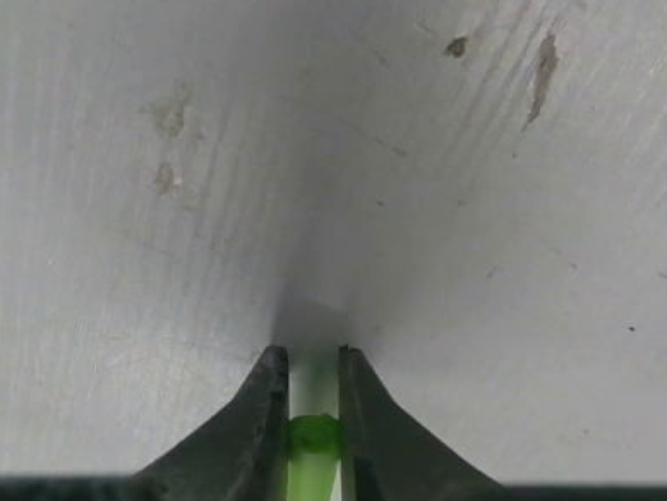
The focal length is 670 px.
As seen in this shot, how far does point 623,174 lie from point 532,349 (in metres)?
0.042

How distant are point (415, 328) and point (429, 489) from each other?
7.4 cm

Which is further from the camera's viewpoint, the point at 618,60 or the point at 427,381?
the point at 427,381

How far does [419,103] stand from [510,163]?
21 mm

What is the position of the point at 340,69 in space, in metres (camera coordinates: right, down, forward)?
(0.001, -0.032, 0.120)

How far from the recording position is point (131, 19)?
11.8 cm

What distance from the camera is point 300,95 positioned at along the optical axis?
12.3cm

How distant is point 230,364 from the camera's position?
15.2 cm

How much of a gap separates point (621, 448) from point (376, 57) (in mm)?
110

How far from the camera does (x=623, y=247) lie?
0.135 metres

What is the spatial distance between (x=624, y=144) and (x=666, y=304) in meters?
0.038

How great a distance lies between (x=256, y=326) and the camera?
5.78 inches

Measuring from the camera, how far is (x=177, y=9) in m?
0.117

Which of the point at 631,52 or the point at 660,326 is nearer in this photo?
the point at 631,52

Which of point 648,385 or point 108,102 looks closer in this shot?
point 108,102

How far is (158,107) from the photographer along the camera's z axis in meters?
0.125

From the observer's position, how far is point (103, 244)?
0.454 feet

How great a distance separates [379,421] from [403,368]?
5.2 cm

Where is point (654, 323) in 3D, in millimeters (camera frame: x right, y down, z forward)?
(69, 16, 142)

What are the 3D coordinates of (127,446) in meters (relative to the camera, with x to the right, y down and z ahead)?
(-0.052, 0.049, 0.165)

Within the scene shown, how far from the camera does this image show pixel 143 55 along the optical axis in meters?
0.120
